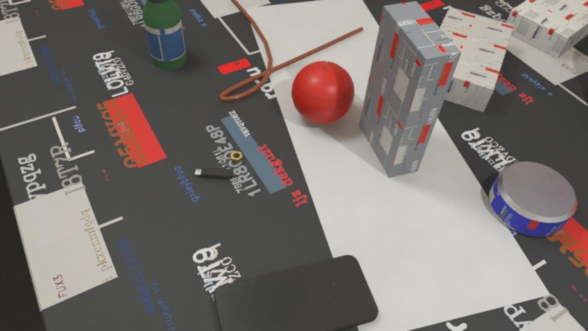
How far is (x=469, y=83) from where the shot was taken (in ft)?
2.11

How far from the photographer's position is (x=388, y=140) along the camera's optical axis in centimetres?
56.2

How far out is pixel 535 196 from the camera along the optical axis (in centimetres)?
52.9

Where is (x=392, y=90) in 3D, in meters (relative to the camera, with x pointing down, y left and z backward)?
(-0.080, -0.105, -0.527)

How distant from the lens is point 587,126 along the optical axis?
2.155 ft

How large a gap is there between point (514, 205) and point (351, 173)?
18.0 centimetres

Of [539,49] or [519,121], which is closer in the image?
[519,121]

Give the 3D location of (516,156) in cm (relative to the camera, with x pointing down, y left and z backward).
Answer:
(-1.1, -27.9, -61.5)

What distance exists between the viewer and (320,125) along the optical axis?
2.080 ft

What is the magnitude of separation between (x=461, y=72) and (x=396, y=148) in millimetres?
185

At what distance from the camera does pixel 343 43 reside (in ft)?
2.47

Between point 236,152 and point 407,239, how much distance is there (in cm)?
22.2

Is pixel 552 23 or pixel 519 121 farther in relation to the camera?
pixel 552 23

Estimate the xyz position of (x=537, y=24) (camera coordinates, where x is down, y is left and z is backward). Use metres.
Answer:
(-0.214, -0.370, -0.748)

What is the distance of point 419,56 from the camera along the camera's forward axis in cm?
46.0

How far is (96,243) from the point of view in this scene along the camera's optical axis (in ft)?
1.66

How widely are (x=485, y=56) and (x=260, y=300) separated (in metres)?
0.46

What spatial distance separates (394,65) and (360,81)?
0.617 feet

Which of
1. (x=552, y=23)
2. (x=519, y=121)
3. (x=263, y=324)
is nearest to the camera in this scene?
(x=263, y=324)

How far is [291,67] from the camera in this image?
2.324 ft

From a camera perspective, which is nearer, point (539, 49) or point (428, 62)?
point (428, 62)

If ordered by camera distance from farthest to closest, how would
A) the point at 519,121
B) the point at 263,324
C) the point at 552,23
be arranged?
the point at 552,23 → the point at 519,121 → the point at 263,324

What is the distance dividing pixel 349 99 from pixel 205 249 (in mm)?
248
